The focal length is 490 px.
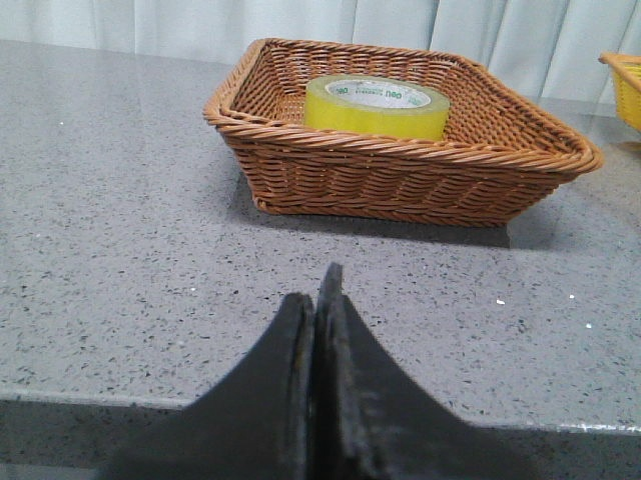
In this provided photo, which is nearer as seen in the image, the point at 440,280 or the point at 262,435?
the point at 262,435

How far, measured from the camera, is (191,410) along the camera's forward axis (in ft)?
0.223

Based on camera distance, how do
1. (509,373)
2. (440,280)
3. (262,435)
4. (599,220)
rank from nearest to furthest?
(262,435) → (509,373) → (440,280) → (599,220)

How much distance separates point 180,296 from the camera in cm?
23.6

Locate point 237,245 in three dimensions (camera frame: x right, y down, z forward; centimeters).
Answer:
(-4.8, 1.6, 28.3)

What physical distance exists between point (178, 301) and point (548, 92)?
720 millimetres

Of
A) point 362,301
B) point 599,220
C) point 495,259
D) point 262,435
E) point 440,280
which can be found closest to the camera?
point 262,435

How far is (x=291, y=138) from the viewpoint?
264 mm

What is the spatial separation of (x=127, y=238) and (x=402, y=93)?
247 mm

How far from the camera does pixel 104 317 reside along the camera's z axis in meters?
0.218

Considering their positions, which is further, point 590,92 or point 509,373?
point 590,92

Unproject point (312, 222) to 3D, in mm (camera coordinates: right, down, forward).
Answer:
(-5, 3, 317)

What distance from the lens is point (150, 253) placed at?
0.266 meters

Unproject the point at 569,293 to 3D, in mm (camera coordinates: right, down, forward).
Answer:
(138, 42, 275)

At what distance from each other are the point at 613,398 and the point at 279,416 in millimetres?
196

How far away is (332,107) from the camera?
342mm

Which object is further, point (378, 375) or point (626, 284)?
point (626, 284)

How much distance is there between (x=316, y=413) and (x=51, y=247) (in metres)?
0.221

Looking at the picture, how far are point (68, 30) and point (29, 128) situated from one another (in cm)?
37.9

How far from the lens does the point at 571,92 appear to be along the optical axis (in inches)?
30.26

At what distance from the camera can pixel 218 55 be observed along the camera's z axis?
0.735 meters

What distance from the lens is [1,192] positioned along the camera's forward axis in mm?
310

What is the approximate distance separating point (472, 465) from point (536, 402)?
0.167 m
